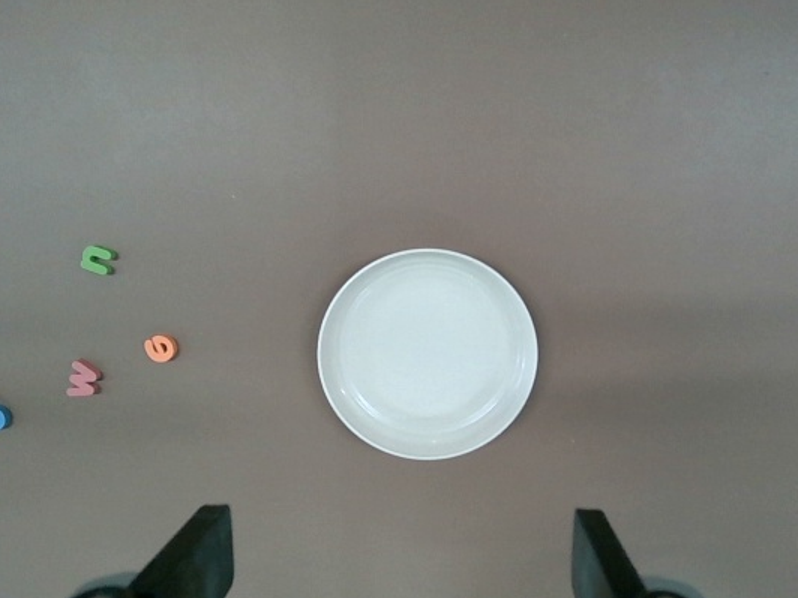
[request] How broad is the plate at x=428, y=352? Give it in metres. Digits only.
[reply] 0.198
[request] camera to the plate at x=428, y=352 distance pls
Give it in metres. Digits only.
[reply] 0.544
